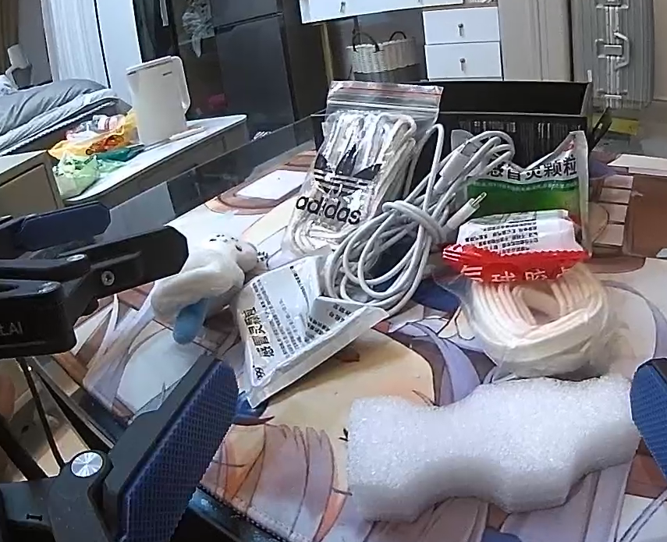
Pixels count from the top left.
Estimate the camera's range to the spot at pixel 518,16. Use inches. about 63.9 in
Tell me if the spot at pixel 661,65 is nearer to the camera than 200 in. yes
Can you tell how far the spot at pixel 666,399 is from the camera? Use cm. about 7.8 cm
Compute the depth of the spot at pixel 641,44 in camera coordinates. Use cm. about 139.7 cm
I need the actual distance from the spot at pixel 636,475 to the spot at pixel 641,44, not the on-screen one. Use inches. about 74.8 in
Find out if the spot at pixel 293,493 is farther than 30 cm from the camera no
